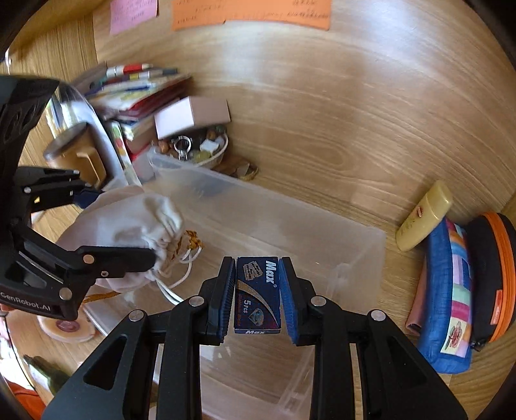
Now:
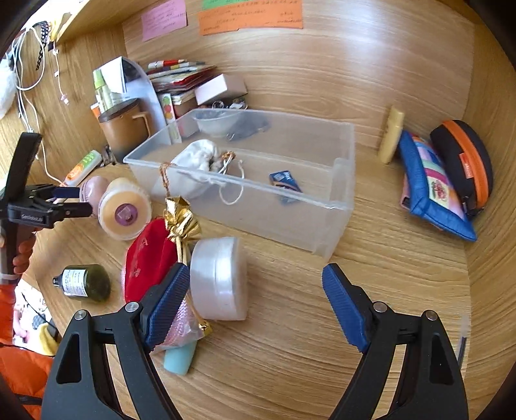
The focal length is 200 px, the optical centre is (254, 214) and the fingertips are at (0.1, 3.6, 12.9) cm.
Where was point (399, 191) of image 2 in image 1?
[409, 301]
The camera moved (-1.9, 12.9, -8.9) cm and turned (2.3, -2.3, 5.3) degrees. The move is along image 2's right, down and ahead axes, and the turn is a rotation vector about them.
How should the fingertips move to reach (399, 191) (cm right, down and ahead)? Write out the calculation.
In image 1: (409, 301)
Lens distortion: too large to triangulate
Estimated depth: about 24.6 cm
Right of the camera: about 22.3 cm
Down from the camera: about -3.6 cm
Offset = (right, down, depth) - fingertips = (22.3, -3.6, 24.6) - (0.1, 3.6, 12.9) = (22.2, -7.2, 11.7) cm
If I closed now, would that point be between the fingertips? no
